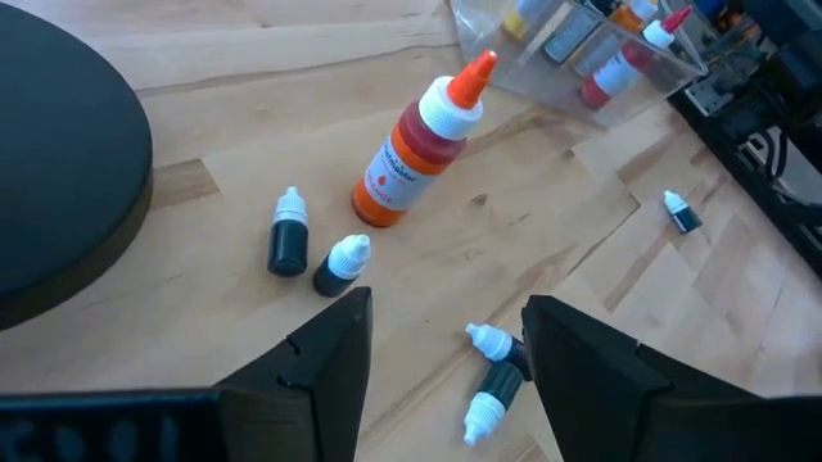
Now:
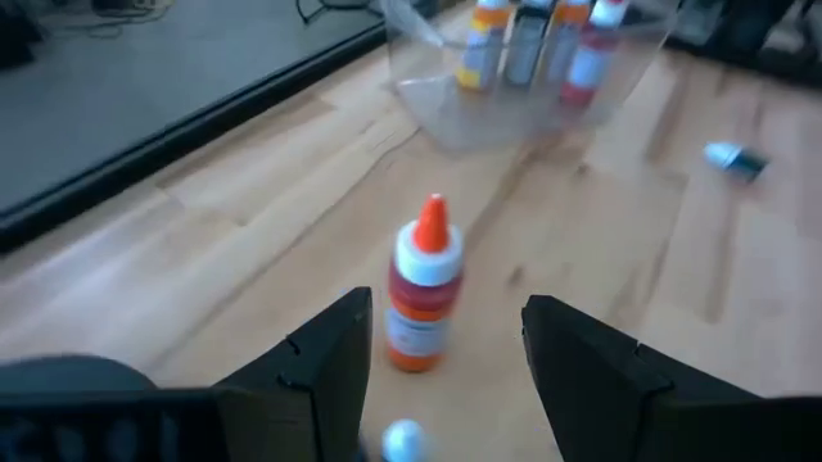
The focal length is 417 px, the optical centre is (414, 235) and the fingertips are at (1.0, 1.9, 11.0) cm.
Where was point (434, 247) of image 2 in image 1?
[465, 101]
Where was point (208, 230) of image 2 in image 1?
[228, 12]
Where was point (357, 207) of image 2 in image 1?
[375, 73]
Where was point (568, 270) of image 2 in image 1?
[524, 217]
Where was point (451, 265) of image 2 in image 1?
[469, 125]
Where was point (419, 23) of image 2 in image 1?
out of view
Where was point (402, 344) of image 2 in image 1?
[378, 188]
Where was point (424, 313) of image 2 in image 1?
[419, 161]
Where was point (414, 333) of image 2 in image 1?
[396, 178]
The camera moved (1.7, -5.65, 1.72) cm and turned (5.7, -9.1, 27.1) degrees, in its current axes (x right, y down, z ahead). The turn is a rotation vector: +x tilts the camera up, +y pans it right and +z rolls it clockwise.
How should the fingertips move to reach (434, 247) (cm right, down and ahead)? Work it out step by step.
Match in image 1: (465, 101)
Lens distortion: small
Corrected for the turn = (465, 101) rotated by (-5.7, 9.1, -27.1) degrees = (472, 118)
Disparity in y = 118 − 247 = -129 px
Pixels from centre = 118 − 235 = -117 px
Depth = (focal length × move down − pixels from centre × move ahead) / disparity = (417 × (-5.65) − (-117) × 1.72) / (-129) = (-2356.05 − (-201.24)) / (-129) = -2154.81 / (-129) = 16.7 cm
Right of the camera = (x − centre x) × depth / focal length = (434 − 414) × 16.7 / 417 = 0.8 cm
Down from the camera = (y − centre y) × depth / focal length = (247 − 235) × 16.7 / 417 = 0.5 cm
From the fingertips = (right, down, depth) − fingertips = (0.8, 0.5, 16.7) − (1.0, 1.9, 11.0) = (-0.2, -1.4, 5.7) cm
Between the fingers? no
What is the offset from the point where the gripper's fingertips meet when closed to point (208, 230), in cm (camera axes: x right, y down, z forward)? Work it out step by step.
Match in image 1: (228, 12)
Lens distortion: small
Corrected for the turn = (228, 12) rotated by (-5.7, 9.1, -27.1) degrees = (243, 156)
Disparity in y = 156 − 230 = -74 px
Pixels from centre = 156 − 235 = -79 px
Depth = (focal length × move down − pixels from centre × move ahead) / disparity = (417 × (-5.65) − (-79) × 1.72) / (-74) = (-2356.05 − (-135.88)) / (-74) = -2220.17 / (-74) = 30.0 cm
Right of the camera = (x − centre x) × depth / focal length = (208 − 414) × 30.0 / 417 = -14.8 cm
Down from the camera = (y − centre y) × depth / focal length = (230 − 235) × 30.0 / 417 = -0.4 cm
From the fingertips = (right, down, depth) − fingertips = (-14.8, -0.4, 30.0) − (1.0, 1.9, 11.0) = (-15.8, -2.3, 19.0) cm
Between the fingers? no
